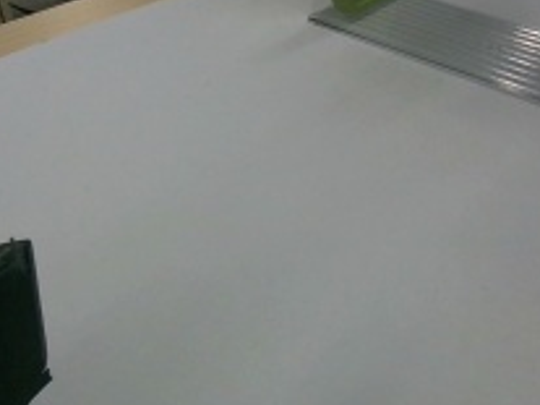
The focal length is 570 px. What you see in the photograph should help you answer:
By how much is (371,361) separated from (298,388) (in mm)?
29

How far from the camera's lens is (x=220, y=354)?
20.2cm

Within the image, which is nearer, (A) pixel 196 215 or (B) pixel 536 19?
(A) pixel 196 215

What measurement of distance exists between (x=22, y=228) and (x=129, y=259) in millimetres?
53

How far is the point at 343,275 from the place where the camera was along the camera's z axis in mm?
232

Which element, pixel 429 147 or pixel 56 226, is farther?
pixel 429 147

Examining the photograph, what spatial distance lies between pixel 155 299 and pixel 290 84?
17.8 cm

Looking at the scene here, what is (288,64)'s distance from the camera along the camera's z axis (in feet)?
1.212

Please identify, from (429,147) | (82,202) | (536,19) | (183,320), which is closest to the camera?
(183,320)

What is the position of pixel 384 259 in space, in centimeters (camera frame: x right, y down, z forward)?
(4.9, 2.4, 23.9)

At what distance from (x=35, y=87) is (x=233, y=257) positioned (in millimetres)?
186

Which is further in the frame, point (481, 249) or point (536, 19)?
point (536, 19)

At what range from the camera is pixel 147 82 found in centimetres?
34.7

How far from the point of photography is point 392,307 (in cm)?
22.0

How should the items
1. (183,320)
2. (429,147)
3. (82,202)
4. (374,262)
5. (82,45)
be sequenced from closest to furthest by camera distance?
(183,320), (374,262), (82,202), (429,147), (82,45)

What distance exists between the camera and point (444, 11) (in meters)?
0.385

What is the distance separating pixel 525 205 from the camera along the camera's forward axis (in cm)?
26.8

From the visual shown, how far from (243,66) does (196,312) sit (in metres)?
0.197

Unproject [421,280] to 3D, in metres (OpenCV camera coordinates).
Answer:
(0.062, 0.032, 0.231)

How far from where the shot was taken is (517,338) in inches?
8.26

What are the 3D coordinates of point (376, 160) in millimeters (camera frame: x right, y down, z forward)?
(55, -21, 292)

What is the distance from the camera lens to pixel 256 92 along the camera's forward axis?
341 millimetres

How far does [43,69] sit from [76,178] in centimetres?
11.9
